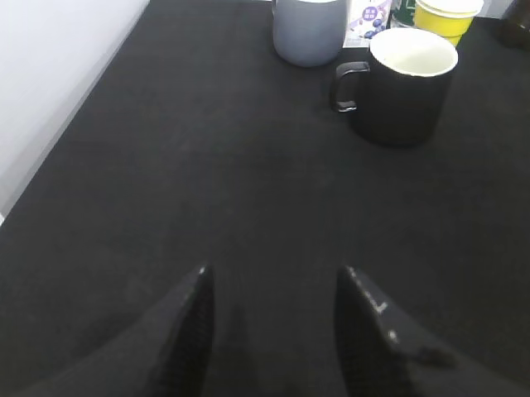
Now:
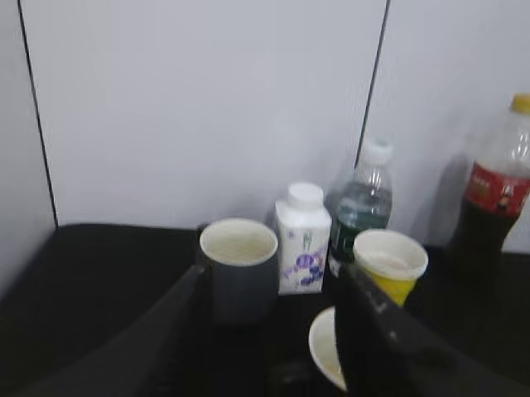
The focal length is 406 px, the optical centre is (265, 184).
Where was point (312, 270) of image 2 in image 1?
[375, 23]
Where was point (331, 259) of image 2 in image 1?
[393, 20]
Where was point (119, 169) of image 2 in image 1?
out of view
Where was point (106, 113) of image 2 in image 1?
out of view
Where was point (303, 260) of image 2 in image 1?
[368, 12]
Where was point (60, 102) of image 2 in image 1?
out of view
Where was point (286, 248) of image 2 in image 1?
[354, 0]
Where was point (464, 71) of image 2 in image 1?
out of view
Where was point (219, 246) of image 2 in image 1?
out of view
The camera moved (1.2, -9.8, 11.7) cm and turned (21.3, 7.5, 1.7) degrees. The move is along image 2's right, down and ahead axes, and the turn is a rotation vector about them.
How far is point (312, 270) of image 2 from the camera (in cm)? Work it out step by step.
Match in image 1: (375, 23)
Lens distortion: small
With the camera's turn undone = (375, 23) rotated by (-21.3, -7.5, -1.7) degrees = (311, 182)
Parallax in y = 182 - 270 = -88 px
Pixels from centre = 182 - 184 = -2 px
Depth = (focal length · move down - pixels from centre · move ahead) / parallax = (406 · (-9.8) - (-2) · 11.7) / (-88) = (-3978.8 - (-23.4)) / (-88) = -3955.4 / (-88) = 44.9 cm
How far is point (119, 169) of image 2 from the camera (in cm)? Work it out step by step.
Match in image 1: out of view, so can't triangulate
Estimated depth ≈ 54.4 cm
